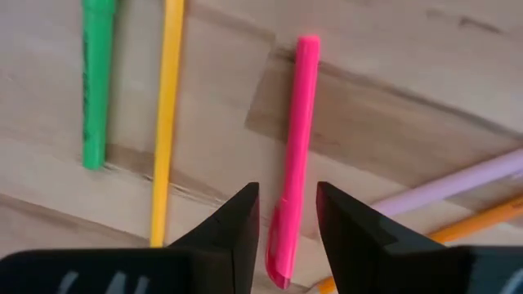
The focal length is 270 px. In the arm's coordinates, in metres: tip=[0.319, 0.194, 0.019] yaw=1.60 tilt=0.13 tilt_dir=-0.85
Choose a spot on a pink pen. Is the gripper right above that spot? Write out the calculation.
Pink pen: pixel (292, 155)
Where the gripper would land: (292, 166)
Gap right in the image: about 0.000 m
Gap up in the image: about 0.007 m
Image right, in the arm's axes = (cos(yaw), sin(yaw)) = (cos(1.60), sin(1.60)) = (-0.029, 1.000)
Image up, in the arm's axes = (-sin(yaw), cos(yaw)) = (-1.000, -0.029)
Move = gap right * image right + gap up * image up = 0.000 * (-0.029, 1.000) + 0.007 * (-1.000, -0.029) = (-0.007, 0.000) m
New position = tip + move = (0.319, 0.194) + (-0.007, 0.000) = (0.312, 0.194) m
Length of the move = sqrt((-0.007)^2 + 0.000^2) = 0.007 m
Lined up (within 0.02 m)? 0.007 < 0.02, so yes
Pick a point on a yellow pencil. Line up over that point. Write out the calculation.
Yellow pencil: pixel (167, 122)
Where the gripper would land: (292, 166)
Gap right in the image: about -0.058 m
Gap up in the image: about 0.022 m
Image right, in the arm's axes = (cos(yaw), sin(yaw)) = (cos(1.60), sin(1.60)) = (-0.029, 1.000)
Image up, in the arm's axes = (-sin(yaw), cos(yaw)) = (-1.000, -0.029)
Move = gap right * image right + gap up * image up = -0.058 * (-0.029, 1.000) + 0.022 * (-1.000, -0.029) = (-0.020, -0.059) m
New position = tip + move = (0.319, 0.194) + (-0.020, -0.059) = (0.299, 0.135) m
Length of the move = sqrt((-0.020)^2 + (-0.059)^2) = 0.062 m
Lined up before the move (within 0.02 m)? 0.062 >= 0.02, so no
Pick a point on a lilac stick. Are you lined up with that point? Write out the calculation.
Lilac stick: pixel (458, 189)
Where the gripper would land: (292, 166)
Gap right in the image: about 0.084 m
Gap up in the image: about -0.011 m
Image right, in the arm's axes = (cos(yaw), sin(yaw)) = (cos(1.60), sin(1.60)) = (-0.029, 1.000)
Image up, in the arm's axes = (-sin(yaw), cos(yaw)) = (-1.000, -0.029)
Move = gap right * image right + gap up * image up = 0.084 * (-0.029, 1.000) + (-0.011) * (-1.000, -0.029) = (0.009, 0.084) m
New position = tip + move = (0.319, 0.194) + (0.009, 0.084) = (0.328, 0.278) m
Length of the move = sqrt(0.009^2 + 0.084^2) = 0.084 m
Lined up (within 0.02 m)? 0.084 >= 0.02, so no
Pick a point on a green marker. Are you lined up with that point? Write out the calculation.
Green marker: pixel (96, 77)
Where the gripper would land: (292, 166)
Gap right in the image: about -0.084 m
Gap up in the image: about 0.043 m
Image right, in the arm's axes = (cos(yaw), sin(yaw)) = (cos(1.60), sin(1.60)) = (-0.029, 1.000)
Image up, in the arm's axes = (-sin(yaw), cos(yaw)) = (-1.000, -0.029)
Move = gap right * image right + gap up * image up = -0.084 * (-0.029, 1.000) + 0.043 * (-1.000, -0.029) = (-0.041, -0.085) m
New position = tip + move = (0.319, 0.194) + (-0.041, -0.085) = (0.278, 0.109) m
Length of the move = sqrt((-0.041)^2 + (-0.085)^2) = 0.094 m
Lined up (within 0.02 m)? 0.094 >= 0.02, so no
